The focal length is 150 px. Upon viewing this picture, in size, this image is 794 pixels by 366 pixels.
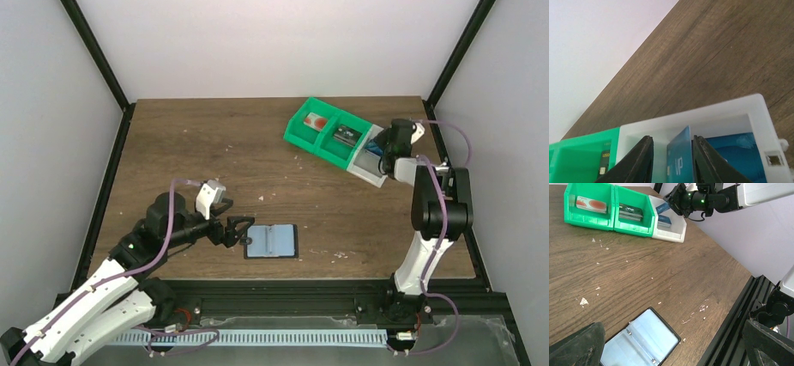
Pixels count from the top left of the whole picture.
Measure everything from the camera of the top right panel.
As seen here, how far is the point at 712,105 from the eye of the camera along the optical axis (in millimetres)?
102

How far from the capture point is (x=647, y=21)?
1.039ft

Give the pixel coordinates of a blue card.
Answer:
(679, 164)

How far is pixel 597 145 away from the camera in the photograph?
7.00 inches

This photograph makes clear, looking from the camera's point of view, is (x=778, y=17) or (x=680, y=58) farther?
(x=680, y=58)

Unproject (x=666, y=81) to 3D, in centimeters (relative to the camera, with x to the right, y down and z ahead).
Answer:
(-0.7, -1.6, 24.1)

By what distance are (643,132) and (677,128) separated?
30 millimetres

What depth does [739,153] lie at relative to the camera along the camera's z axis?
0.423ft

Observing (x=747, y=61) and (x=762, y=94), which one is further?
(x=747, y=61)

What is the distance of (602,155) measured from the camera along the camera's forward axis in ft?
0.724

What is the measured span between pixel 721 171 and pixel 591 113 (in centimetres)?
34.6

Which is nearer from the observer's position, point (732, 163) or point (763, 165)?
point (763, 165)

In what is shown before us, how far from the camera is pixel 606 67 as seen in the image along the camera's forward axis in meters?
0.332

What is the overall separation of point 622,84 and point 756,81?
24.4 cm

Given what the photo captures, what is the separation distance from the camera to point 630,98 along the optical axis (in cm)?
27.8

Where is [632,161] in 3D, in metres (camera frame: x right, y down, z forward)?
(-0.016, 0.029, 0.063)

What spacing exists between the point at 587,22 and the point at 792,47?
1.013 feet

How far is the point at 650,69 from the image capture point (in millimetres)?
277
